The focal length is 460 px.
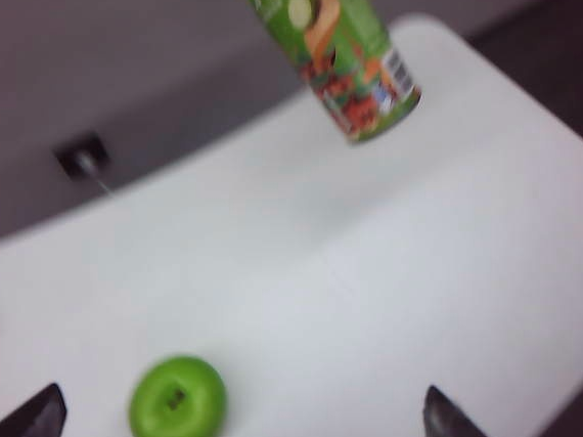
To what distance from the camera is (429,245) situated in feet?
1.695

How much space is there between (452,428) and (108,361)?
41.9 centimetres

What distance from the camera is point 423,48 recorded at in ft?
2.186

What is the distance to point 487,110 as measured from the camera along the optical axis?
618 mm

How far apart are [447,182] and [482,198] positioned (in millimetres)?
43

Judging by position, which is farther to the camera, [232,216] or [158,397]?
[232,216]

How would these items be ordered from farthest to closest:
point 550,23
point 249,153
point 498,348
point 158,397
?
1. point 550,23
2. point 249,153
3. point 498,348
4. point 158,397

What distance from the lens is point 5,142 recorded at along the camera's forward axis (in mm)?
804

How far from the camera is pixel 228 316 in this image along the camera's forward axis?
18.39 inches

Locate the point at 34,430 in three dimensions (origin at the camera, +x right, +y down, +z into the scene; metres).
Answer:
(-0.047, 0.039, 0.085)

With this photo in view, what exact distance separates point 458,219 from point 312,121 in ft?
0.702

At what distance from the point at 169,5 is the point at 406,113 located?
23.54 inches

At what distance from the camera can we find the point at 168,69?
2.913 ft

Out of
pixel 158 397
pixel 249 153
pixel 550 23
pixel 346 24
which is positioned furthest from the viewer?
pixel 550 23

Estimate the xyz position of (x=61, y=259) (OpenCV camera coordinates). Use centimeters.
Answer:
(-24.0, 4.3, 48.6)

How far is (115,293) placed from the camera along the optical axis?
0.473 meters

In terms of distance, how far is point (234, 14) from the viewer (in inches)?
34.77

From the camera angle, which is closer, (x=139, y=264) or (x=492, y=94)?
(x=139, y=264)

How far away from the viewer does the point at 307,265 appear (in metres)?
0.497

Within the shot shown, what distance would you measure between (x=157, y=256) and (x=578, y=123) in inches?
57.72

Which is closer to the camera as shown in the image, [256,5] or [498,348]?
[256,5]

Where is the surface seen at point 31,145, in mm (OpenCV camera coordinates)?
(-473, -132, 842)

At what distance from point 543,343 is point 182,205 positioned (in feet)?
1.328
